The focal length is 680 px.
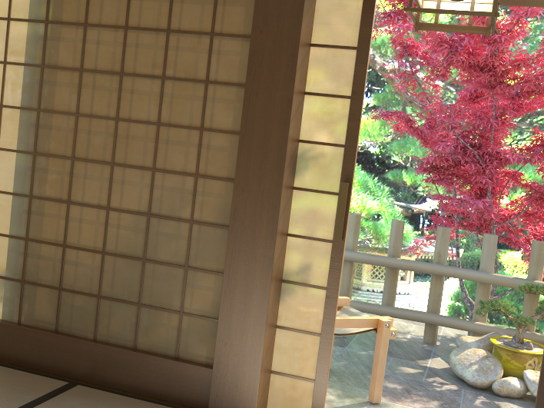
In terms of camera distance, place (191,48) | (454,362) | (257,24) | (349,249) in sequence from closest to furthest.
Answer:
(257,24)
(191,48)
(454,362)
(349,249)

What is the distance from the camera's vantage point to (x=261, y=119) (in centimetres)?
342

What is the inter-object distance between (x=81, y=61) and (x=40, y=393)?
1.80 m

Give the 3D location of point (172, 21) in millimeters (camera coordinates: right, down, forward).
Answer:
(-531, -973, 3658)

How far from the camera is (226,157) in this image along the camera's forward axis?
3.59m

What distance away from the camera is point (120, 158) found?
379cm

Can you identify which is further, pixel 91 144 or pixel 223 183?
pixel 91 144

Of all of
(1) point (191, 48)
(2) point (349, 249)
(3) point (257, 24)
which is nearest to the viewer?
(3) point (257, 24)

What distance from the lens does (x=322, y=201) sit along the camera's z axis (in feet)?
11.7

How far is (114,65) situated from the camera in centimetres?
378

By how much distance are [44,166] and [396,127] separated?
13.6ft

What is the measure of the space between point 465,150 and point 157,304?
3.55 m

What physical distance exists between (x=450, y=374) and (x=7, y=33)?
12.6ft

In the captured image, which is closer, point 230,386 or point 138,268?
point 230,386

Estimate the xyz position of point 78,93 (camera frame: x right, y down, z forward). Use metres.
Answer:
(-1.08, -0.62, 3.85)

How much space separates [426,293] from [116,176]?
6550 mm

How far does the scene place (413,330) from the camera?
674 centimetres

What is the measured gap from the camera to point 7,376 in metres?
3.78

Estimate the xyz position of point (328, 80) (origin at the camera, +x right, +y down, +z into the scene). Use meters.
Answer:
(0.29, -0.64, 3.52)

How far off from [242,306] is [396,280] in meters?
2.86

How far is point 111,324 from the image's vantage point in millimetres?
3850

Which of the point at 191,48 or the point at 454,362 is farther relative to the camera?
the point at 454,362

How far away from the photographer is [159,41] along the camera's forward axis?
3.69 metres
